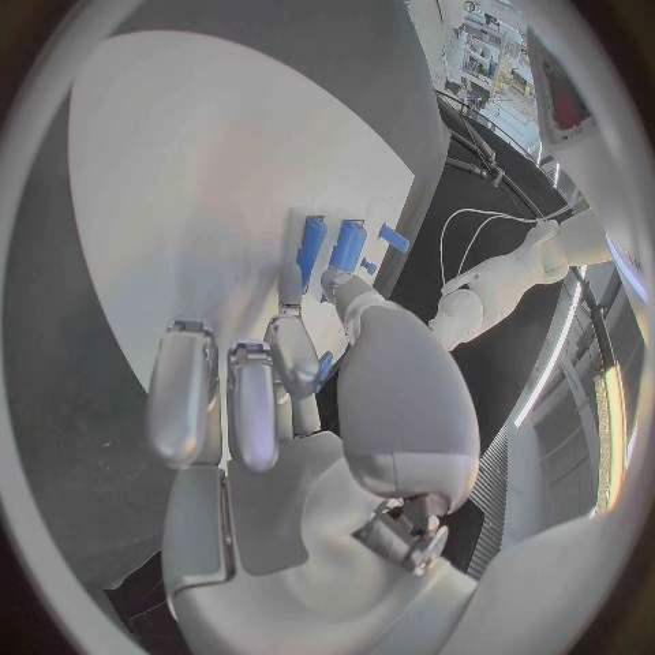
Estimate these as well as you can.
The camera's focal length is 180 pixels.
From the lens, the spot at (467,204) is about 47.6 centimetres away.
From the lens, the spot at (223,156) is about 6.2 centimetres away.
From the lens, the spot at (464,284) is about 33.4 centimetres away.
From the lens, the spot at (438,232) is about 56.9 centimetres away.
